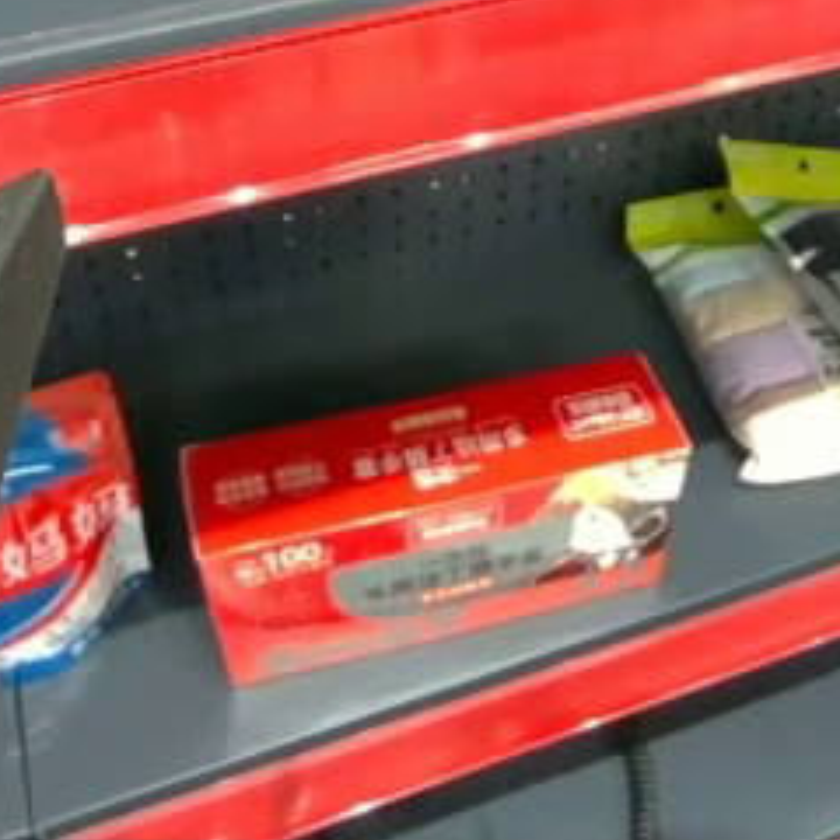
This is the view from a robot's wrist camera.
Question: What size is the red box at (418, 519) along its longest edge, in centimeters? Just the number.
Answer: 23.0

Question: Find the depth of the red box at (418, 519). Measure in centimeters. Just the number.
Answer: 51.9

